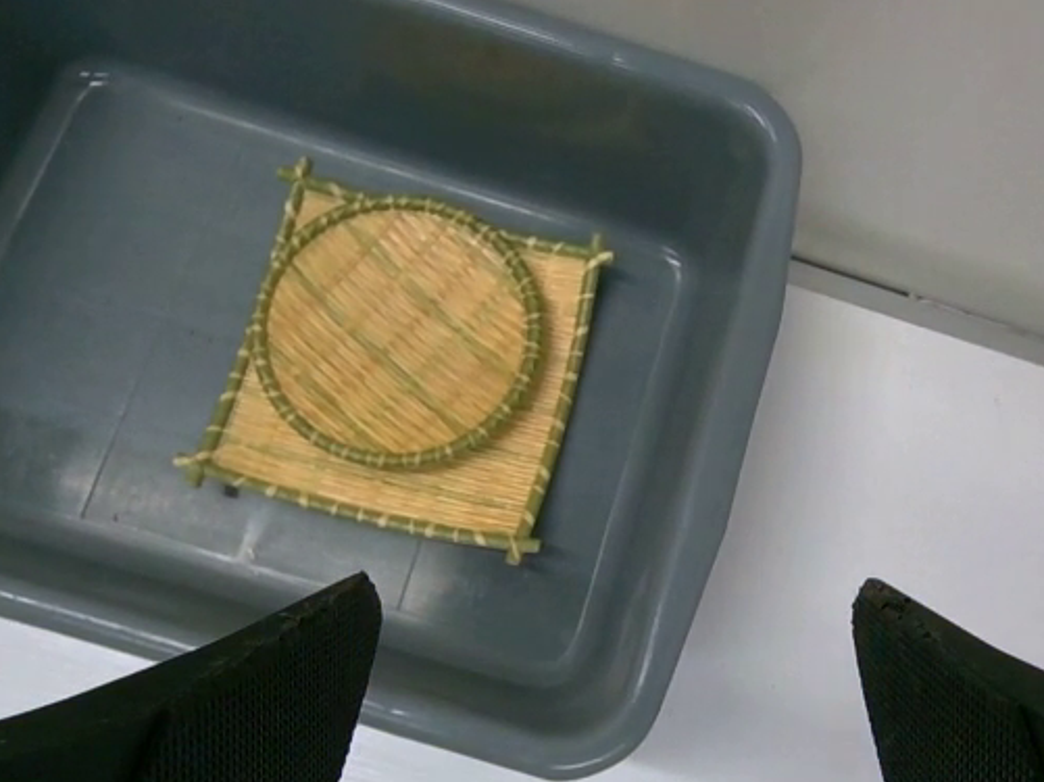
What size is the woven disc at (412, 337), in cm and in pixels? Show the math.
Actual span ~ 17.9 cm
Opposite edges: (267, 288), (532, 377)
Span in pixels = sqrt((532 - 267)**2 + (377 - 288)**2) = 280 px
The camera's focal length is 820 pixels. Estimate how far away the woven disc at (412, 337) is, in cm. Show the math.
Distance from the camera = focal length * actual span / span in pixels = 820 * 17.9 / 280 = 52.4 cm
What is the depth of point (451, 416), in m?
0.51
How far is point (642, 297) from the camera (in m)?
0.56
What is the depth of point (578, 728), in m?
0.38
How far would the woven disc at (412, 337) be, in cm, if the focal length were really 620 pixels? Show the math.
Distance from the camera = focal length * actual span / span in pixels = 620 * 17.9 / 280 = 39.6 cm
